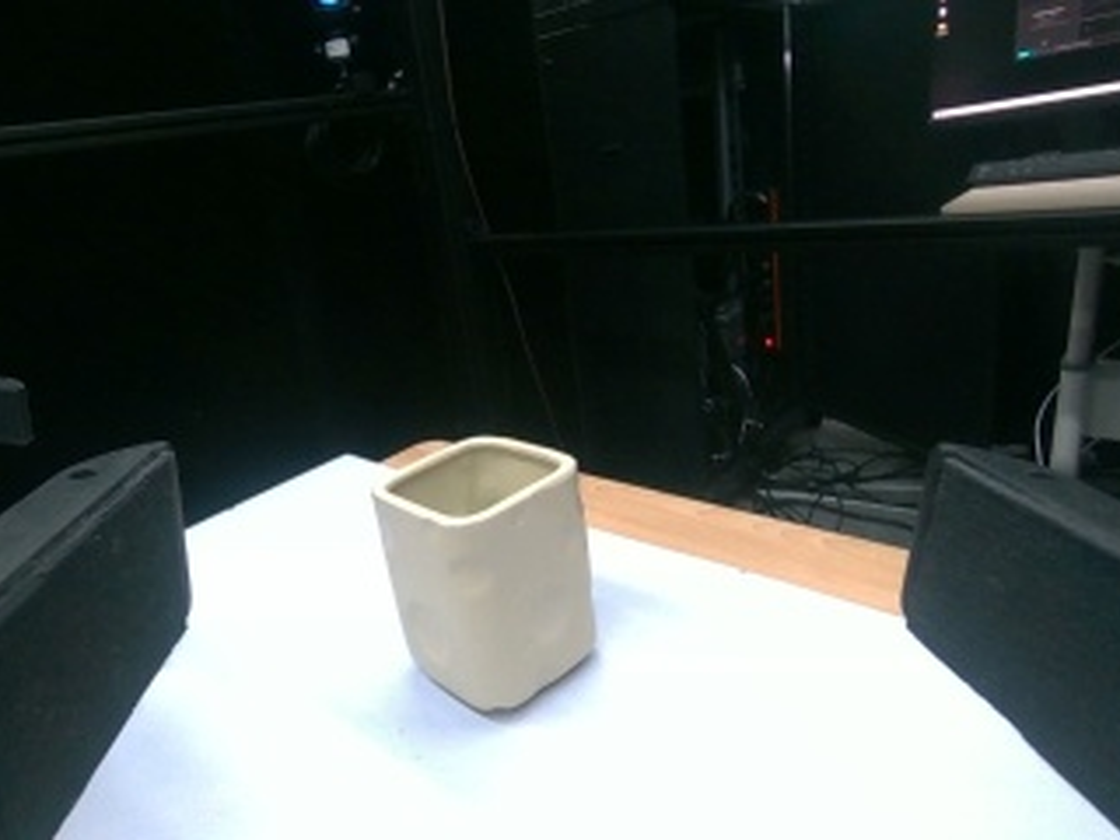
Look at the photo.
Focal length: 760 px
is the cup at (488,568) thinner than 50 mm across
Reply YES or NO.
NO

